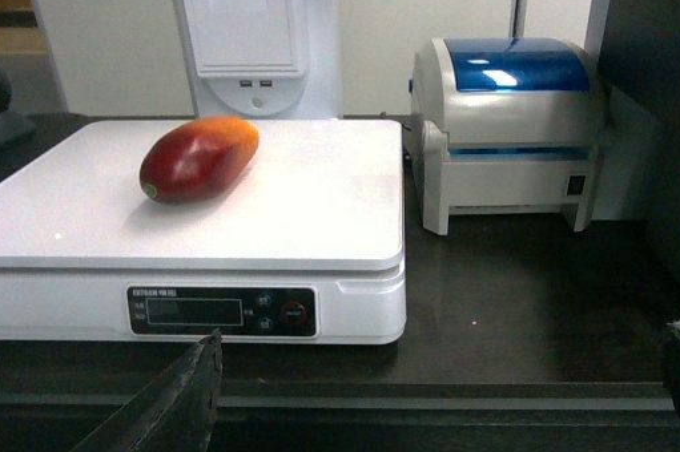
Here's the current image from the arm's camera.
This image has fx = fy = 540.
- How far must the end effector move forward until its tips are level with the mango at pixel x=196, y=161? Tell me briefly.
- Estimated 29.2 cm.
- How far away is the scale at pixel x=133, y=281 from the hand's fingertips? Tell me briefly.
- 32.2 cm, roughly.
- How far sideways must you move the gripper to be aligned with the mango at pixel x=196, y=161? Tell me briefly.
- 15.4 cm left.
- Is the blue-lidded printer at pixel x=506, y=111 right of the gripper or left of it? Tell me briefly.
- The answer is right.
- What's the z-distance of the blue-lidded printer at pixel x=506, y=111 from the camera? Tell me briefly.
- The camera is 48.9 cm from the blue-lidded printer at pixel x=506, y=111.
